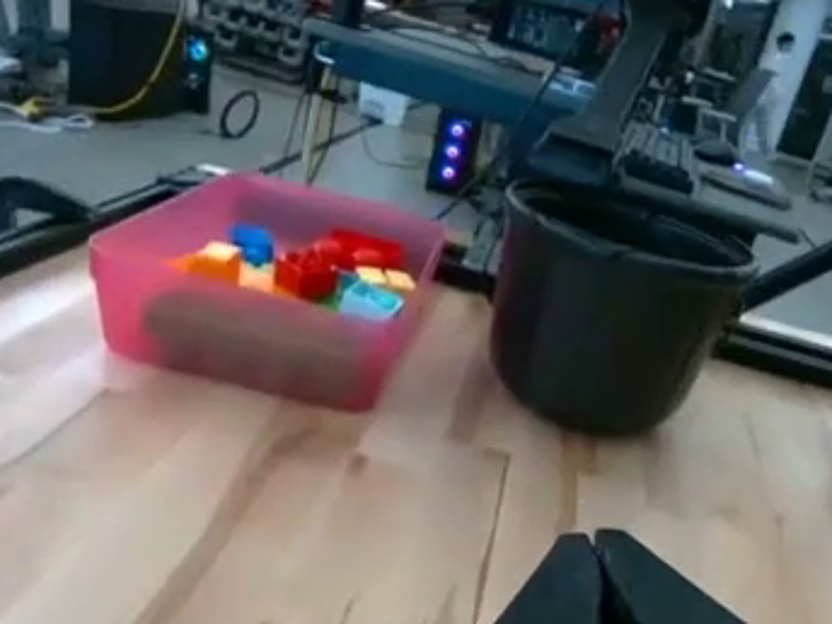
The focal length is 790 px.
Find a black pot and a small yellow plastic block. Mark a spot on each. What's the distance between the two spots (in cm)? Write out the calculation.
Black pot: pixel (620, 281), depth: about 46.6 cm
Small yellow plastic block: pixel (216, 262), depth: about 49.5 cm
Gap across the image: about 25.3 cm
Depth gap = 49.5 - 46.6 = 2.9 cm
Straight-line distance = sqrt(gap across the image^2 + depth gap^2) = sqrt(25.3^2 + 2.9^2) = 25.5 cm
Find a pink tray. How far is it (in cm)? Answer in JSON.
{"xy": [211, 330], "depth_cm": 46.3}
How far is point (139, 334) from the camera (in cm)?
46.7
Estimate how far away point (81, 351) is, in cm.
46.7
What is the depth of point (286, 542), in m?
0.367
